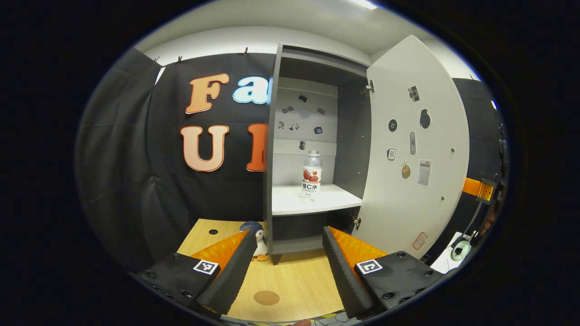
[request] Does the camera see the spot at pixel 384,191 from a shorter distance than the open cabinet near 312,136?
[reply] Yes.
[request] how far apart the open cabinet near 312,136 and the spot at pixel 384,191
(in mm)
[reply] About 457mm.
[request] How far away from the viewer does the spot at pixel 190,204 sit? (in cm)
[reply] I'd estimate 81.3cm.
